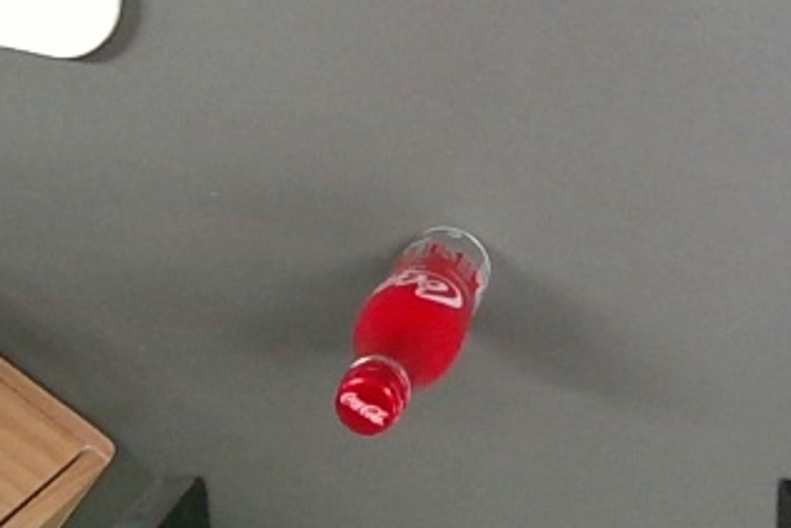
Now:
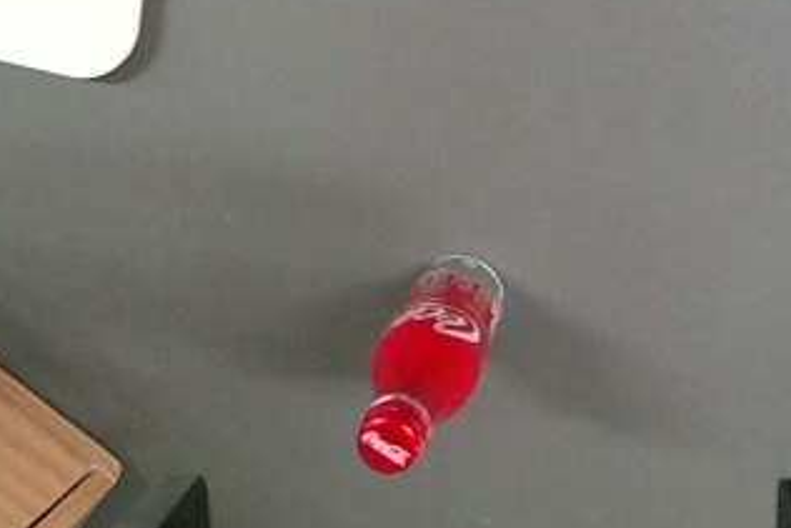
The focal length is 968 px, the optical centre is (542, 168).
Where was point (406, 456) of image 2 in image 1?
[385, 416]
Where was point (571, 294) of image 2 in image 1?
[558, 262]
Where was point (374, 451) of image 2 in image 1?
[353, 412]
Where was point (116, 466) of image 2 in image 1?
[109, 446]
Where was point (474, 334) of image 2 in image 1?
[456, 299]
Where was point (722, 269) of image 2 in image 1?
[707, 233]
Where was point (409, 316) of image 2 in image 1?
[391, 282]
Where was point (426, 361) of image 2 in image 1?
[407, 325]
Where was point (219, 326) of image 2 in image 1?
[207, 304]
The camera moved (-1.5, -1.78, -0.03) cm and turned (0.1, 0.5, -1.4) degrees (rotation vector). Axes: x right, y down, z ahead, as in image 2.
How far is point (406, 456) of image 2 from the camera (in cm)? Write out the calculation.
Match in image 1: (385, 416)
Lens distortion: small
Corrected for the turn = (385, 416) rotated by (-0.1, -0.5, 1.4) degrees = (370, 414)
Disparity in y = 414 - 456 = -42 px
Pixels from centre = 414 - 168 = 246 px
Depth = (focal length * move down - pixels from centre * move ahead) / disparity = (968 * (-1.78) - 246 * (-0.03)) / (-42) = (-1723.04 - (-7.38)) / (-42) = -1715.66 / (-42) = 40.8 cm
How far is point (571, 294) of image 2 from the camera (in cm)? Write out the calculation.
Match in image 1: (558, 262)
Lens distortion: small
Corrected for the turn = (558, 262) rotated by (-0.1, -0.5, 1.4) degrees = (547, 264)
Disparity in y = 264 - 294 = -30 px
Pixels from centre = 264 - 168 = 96 px
Depth = (focal length * move down - pixels from centre * move ahead) / disparity = (968 * (-1.78) - 96 * (-0.03)) / (-30) = (-1723.04 - (-2.88)) / (-30) = -1720.16 / (-30) = 57.3 cm
